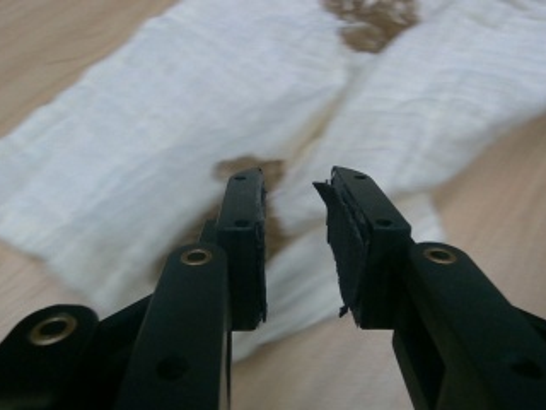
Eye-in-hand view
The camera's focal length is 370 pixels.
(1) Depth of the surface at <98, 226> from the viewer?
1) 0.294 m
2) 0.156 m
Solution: 2
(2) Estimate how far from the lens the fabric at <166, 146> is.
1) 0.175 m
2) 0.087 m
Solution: 1
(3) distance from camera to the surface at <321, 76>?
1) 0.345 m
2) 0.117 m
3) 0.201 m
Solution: 3
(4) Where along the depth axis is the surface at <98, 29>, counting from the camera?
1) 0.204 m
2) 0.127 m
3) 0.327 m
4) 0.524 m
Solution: 1
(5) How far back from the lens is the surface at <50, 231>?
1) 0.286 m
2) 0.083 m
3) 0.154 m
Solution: 3
